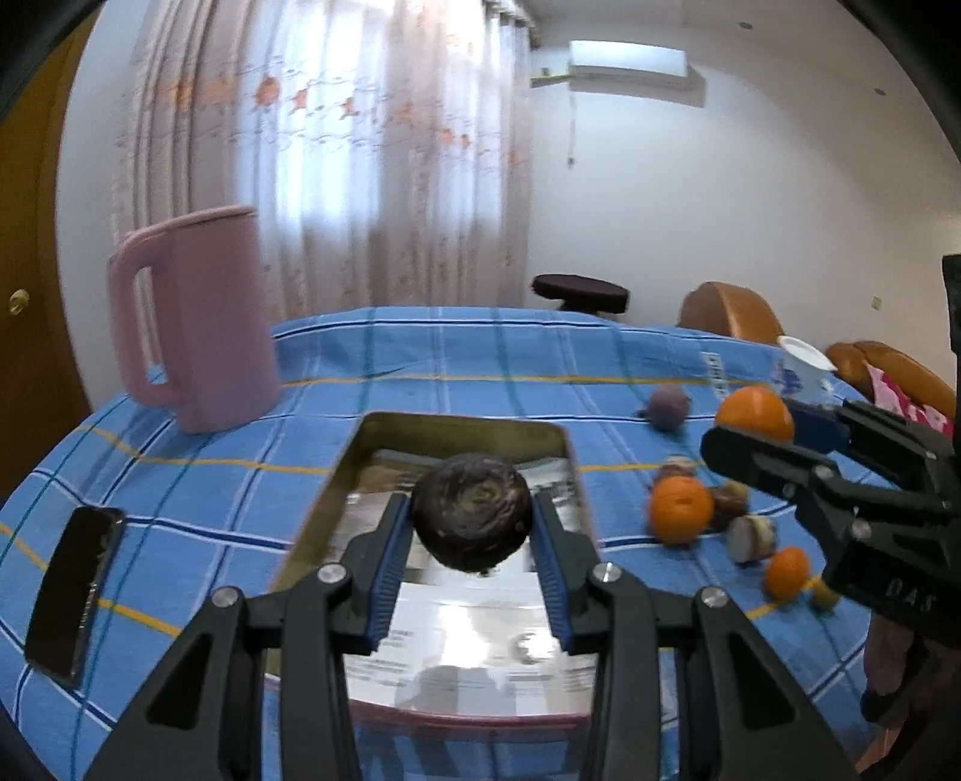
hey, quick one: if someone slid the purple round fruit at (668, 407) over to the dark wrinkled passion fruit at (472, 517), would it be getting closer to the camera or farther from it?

closer

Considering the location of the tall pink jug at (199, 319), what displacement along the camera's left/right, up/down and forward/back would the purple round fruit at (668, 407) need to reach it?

43.9 centimeters to the left / 7.9 centimeters up / 6.5 centimeters back

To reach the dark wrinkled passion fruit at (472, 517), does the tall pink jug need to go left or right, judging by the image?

right

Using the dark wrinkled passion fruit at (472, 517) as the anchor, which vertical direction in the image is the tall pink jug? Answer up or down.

up

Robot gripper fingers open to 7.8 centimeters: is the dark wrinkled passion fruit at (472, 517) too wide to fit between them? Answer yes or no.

no

